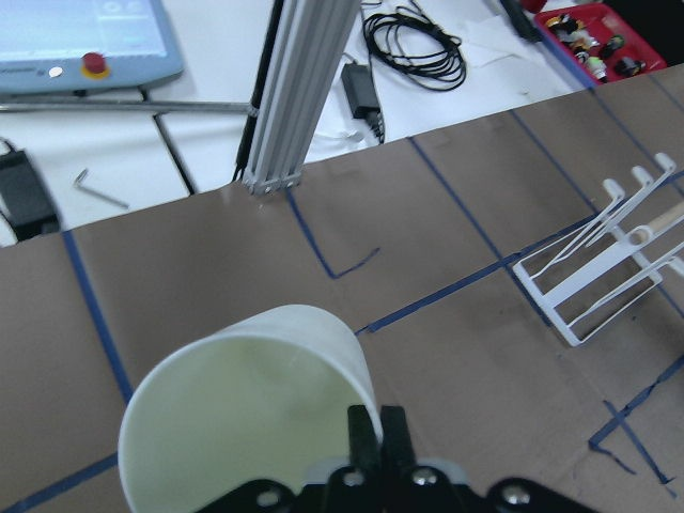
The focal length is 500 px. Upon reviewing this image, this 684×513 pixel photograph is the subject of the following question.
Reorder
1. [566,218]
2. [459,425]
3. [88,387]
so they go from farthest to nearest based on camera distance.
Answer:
1. [566,218]
2. [459,425]
3. [88,387]

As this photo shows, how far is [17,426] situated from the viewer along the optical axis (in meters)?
0.416

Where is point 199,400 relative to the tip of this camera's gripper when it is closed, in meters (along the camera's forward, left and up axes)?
(0.035, 0.070, 0.002)

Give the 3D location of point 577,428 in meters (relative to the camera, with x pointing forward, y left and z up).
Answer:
(0.590, -0.278, -0.202)

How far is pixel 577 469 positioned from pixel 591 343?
181mm

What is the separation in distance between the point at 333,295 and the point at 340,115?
43.4 cm

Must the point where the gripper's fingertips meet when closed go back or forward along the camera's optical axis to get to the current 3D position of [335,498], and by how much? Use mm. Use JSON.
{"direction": "back", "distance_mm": 54}

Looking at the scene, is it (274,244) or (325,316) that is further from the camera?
(274,244)

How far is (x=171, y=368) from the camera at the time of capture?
0.170 metres

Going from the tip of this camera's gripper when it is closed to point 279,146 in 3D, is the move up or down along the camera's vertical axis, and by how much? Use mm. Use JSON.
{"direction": "up", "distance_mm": 183}

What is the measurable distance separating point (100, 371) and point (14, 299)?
0.361 ft

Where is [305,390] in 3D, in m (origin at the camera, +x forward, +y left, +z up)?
(0.219, 0.018, -0.058)

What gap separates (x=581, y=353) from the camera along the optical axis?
657 millimetres

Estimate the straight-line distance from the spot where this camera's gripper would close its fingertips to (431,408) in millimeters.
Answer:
407

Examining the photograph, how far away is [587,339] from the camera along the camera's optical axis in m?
0.663

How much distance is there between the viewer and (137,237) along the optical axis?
1.778ft

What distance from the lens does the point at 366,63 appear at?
1014 mm

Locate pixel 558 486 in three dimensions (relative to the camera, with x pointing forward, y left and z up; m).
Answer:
(0.540, -0.233, -0.249)

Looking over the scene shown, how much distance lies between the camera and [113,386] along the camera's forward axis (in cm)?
45.5

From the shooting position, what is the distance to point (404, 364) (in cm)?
56.2

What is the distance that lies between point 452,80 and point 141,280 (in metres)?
0.829

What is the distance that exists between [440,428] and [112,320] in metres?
0.356

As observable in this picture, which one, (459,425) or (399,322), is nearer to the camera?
(459,425)

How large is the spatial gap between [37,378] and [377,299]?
1.164 feet

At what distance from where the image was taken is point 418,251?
2.160 ft

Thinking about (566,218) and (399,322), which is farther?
(566,218)

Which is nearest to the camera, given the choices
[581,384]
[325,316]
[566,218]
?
[325,316]
